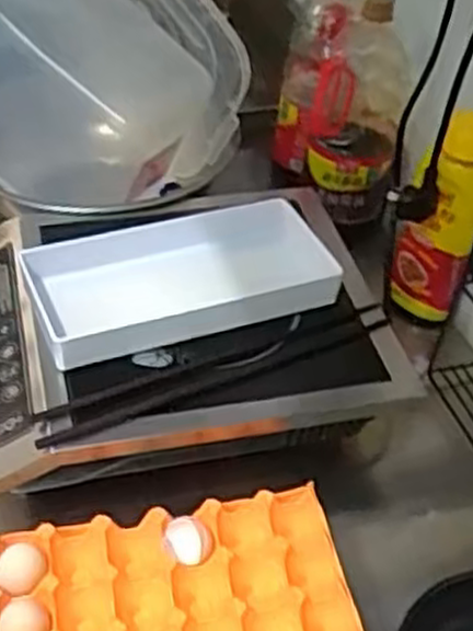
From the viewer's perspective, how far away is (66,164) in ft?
3.88

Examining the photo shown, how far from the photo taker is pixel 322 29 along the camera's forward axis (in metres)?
1.21

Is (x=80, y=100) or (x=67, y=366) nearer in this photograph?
(x=67, y=366)

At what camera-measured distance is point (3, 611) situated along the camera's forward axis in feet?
2.15

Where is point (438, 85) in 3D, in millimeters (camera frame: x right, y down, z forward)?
(241, -273, 1042)

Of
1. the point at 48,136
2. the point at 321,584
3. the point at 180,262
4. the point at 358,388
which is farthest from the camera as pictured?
the point at 48,136

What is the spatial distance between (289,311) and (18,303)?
0.27 meters

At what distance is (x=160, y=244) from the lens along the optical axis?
35.91 inches

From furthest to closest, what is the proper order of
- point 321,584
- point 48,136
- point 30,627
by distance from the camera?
point 48,136 → point 321,584 → point 30,627

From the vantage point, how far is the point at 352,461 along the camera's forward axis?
957mm

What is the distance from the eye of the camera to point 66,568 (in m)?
0.73

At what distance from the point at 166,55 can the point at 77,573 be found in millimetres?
650

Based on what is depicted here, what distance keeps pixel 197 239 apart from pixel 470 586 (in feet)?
1.49

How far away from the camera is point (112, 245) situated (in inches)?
35.15

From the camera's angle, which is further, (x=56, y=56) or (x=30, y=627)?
(x=56, y=56)

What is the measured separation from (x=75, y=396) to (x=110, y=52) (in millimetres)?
494

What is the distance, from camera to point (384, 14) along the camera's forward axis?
1.04 m

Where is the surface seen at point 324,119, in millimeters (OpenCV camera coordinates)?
(116, -257, 1145)

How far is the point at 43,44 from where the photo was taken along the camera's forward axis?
1025 mm

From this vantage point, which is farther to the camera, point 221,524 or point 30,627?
point 221,524

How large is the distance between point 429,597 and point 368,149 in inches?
24.84

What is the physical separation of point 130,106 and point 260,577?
652 millimetres

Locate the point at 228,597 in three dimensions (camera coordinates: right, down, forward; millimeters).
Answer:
(-7, 238, 697)
